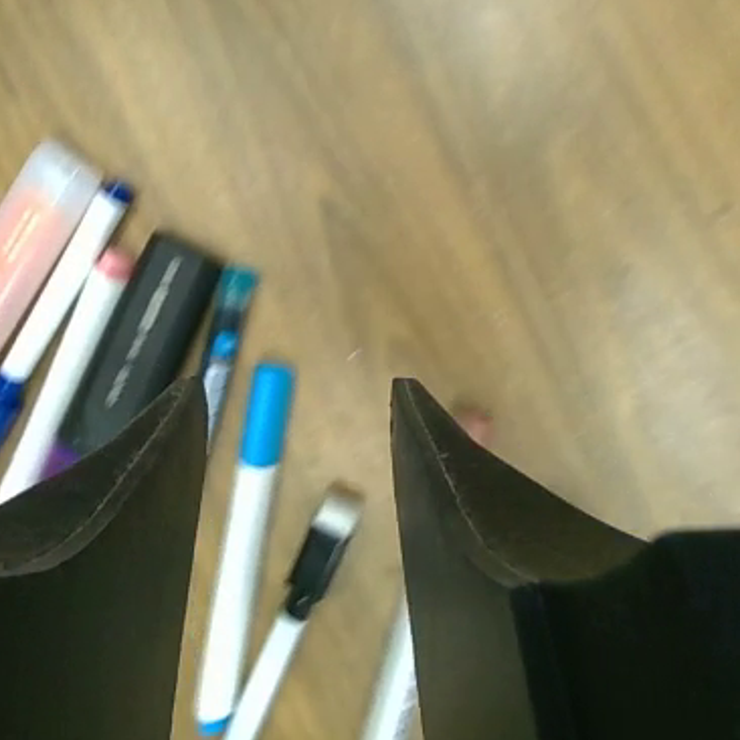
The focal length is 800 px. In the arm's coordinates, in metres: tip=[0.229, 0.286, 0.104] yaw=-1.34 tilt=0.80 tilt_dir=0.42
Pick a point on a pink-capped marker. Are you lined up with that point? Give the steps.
Pink-capped marker: pixel (91, 316)
Spot straight below the gripper: (368, 330)
Error right in the image ≈ -0.084 m
Error up in the image ≈ 0.005 m
Image right, in the arm's axes = (cos(yaw), sin(yaw)) = (cos(-1.34), sin(-1.34)) = (0.229, -0.973)
Image up, in the arm's axes = (-sin(yaw), cos(yaw)) = (0.973, 0.229)
Move = error right × image right + error up × image up = -0.084 × (0.229, -0.973) + 0.005 × (0.973, 0.229) = (-0.014, 0.083) m
Goal = tip + move = (0.229, 0.286) + (-0.014, 0.083) = (0.215, 0.369) m
Length of the move = √((-0.014)² + 0.083²) = 0.084 m
Lined up (within 0.02 m)? 0.084 ≥ 0.02, so no
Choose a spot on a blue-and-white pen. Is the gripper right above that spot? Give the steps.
Blue-and-white pen: pixel (271, 379)
Spot straight below the gripper: (368, 330)
Error right in the image ≈ -0.028 m
Error up in the image ≈ -0.013 m
Image right, in the arm's axes = (cos(yaw), sin(yaw)) = (cos(-1.34), sin(-1.34)) = (0.229, -0.973)
Image up, in the arm's axes = (-sin(yaw), cos(yaw)) = (0.973, 0.229)
Move = error right × image right + error up × image up = -0.028 × (0.229, -0.973) + (-0.013) × (0.973, 0.229) = (-0.019, 0.024) m
Goal = tip + move = (0.229, 0.286) + (-0.019, 0.024) = (0.210, 0.310) m
Length of the move = √((-0.019)² + 0.024²) = 0.031 m
Lined up (within 0.02 m)? 0.031 ≥ 0.02, so no
